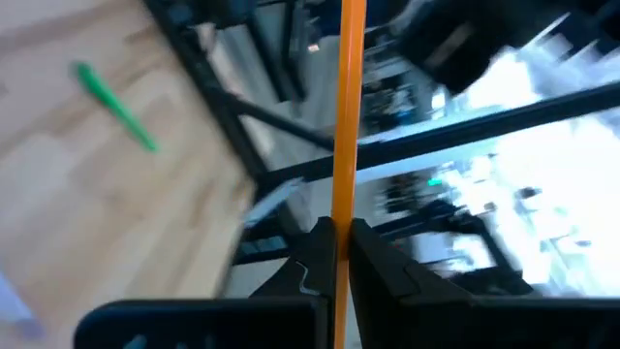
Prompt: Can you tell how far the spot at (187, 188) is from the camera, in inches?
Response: 19.4 inches.

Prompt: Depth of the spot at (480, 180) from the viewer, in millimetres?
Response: Looks like 4159 millimetres.

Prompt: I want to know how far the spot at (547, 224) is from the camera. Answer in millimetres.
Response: The spot at (547, 224) sits about 3818 millimetres away.

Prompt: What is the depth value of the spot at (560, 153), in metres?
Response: Roughly 3.741 metres from the viewpoint.

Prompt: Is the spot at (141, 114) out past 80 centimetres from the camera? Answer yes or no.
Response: no

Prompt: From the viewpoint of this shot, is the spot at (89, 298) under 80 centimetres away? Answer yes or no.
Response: yes

